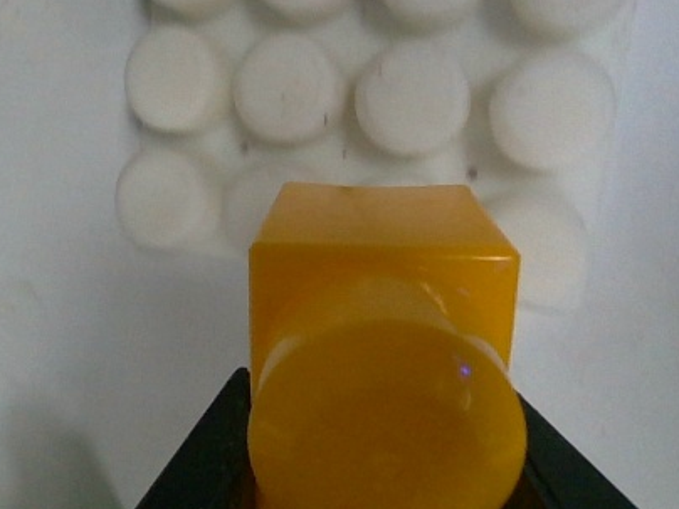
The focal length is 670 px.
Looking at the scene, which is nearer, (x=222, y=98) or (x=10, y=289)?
(x=222, y=98)

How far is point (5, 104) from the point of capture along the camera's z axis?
0.695 ft

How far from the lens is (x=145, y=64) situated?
0.573ft

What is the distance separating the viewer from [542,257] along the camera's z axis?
0.501 ft

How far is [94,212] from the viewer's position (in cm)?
20.8

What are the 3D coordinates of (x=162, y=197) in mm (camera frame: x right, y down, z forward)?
(-48, -15, 177)

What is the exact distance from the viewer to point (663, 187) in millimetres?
170

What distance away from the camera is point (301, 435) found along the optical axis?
0.067 metres

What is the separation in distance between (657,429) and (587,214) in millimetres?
59

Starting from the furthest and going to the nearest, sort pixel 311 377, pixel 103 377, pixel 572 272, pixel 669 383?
pixel 103 377 → pixel 669 383 → pixel 572 272 → pixel 311 377

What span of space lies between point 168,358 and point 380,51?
0.371 feet

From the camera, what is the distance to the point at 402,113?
156 mm

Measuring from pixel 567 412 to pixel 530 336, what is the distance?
0.022 meters

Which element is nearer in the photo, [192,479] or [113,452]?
[192,479]

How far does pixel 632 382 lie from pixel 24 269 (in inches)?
7.37

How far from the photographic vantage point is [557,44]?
156 mm

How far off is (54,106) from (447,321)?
0.587ft

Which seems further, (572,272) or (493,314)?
(572,272)

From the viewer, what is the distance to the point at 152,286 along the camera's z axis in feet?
0.674

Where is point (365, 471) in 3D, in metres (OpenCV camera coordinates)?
(0.003, 0.022, 0.067)

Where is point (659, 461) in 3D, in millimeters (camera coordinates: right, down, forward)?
(83, 54, 177)

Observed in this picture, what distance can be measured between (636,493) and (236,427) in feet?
0.454

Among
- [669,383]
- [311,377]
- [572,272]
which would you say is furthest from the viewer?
[669,383]
